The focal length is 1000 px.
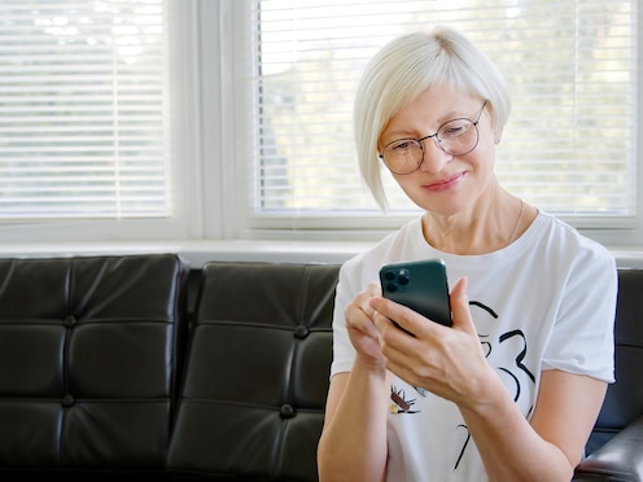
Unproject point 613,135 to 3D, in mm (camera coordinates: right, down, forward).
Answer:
(725, -262, 2485)

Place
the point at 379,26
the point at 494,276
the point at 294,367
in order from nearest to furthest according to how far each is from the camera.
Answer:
the point at 494,276, the point at 294,367, the point at 379,26

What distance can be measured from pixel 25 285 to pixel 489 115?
1.28 m

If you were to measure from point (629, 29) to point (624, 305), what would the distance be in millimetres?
822

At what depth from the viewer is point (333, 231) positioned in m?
2.74

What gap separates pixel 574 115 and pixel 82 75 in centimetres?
138

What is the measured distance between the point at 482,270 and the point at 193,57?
137cm

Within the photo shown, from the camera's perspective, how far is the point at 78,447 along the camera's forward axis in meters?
2.24

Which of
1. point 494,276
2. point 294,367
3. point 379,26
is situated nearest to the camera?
point 494,276

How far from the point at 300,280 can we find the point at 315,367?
8.5 inches

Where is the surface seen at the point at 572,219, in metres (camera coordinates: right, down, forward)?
(0.63, -0.05, 2.53)

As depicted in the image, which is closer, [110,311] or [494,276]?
[494,276]

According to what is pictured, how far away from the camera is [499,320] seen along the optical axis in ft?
5.38

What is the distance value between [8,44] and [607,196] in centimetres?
173

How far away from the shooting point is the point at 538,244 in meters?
1.68

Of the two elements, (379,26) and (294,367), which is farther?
(379,26)

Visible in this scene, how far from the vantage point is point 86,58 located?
284 centimetres

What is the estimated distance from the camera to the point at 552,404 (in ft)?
5.06

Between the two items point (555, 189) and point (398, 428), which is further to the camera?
point (555, 189)

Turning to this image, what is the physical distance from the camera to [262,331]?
2242 mm

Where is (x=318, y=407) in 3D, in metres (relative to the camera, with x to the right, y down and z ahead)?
(-0.01, 0.36, 2.13)

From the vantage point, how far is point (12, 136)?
2.89m

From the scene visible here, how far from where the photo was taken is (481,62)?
5.40 feet
